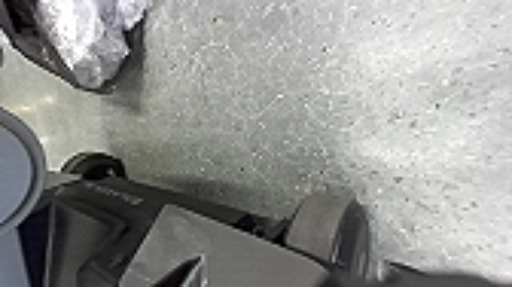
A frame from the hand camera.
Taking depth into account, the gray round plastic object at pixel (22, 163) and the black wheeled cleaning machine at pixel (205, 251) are nineteen centimetres apart.
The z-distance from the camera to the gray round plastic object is twenty-six centimetres.
